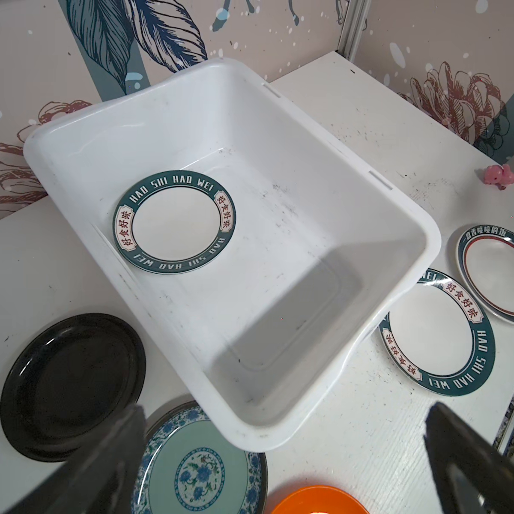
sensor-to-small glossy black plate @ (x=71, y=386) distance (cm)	34
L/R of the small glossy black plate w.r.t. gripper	left
